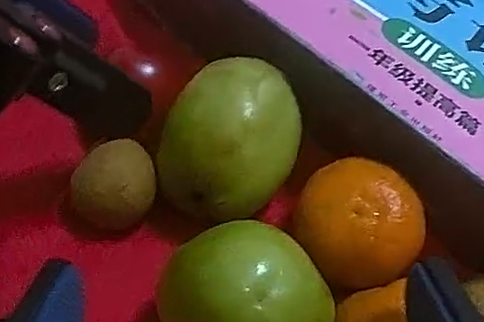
Of the green fruit at pixel 244,305 and the small brown fruit at pixel 114,183, the smaller one in real life is the small brown fruit.
To be horizontally centred in the photo, the small brown fruit at pixel 114,183 would need to move right.
Which way the green fruit at pixel 244,305 moves to reach the small brown fruit at pixel 114,183, left or right in the image: left.
The vertical direction in the picture that takes the green fruit at pixel 244,305 to the small brown fruit at pixel 114,183 is up.
